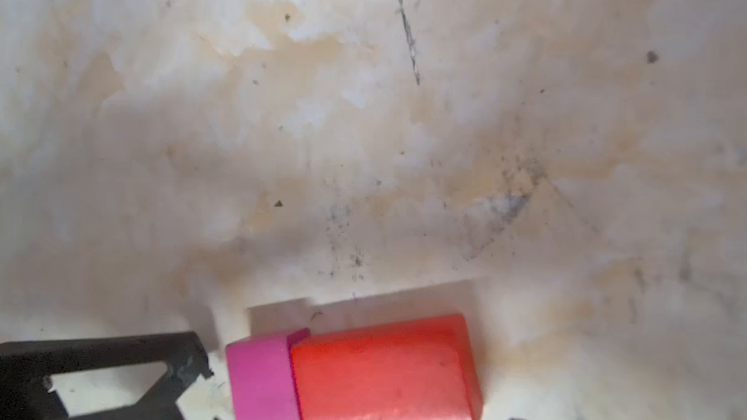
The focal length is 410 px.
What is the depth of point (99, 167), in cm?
21.8
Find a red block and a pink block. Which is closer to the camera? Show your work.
Red block: pixel (388, 377), depth ≈ 12.9 cm
Pink block: pixel (263, 387), depth ≈ 15.0 cm
Compare the depths: 12.9 < 15.0
Closer to the camera: red block
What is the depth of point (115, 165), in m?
0.212
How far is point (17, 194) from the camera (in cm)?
25.4
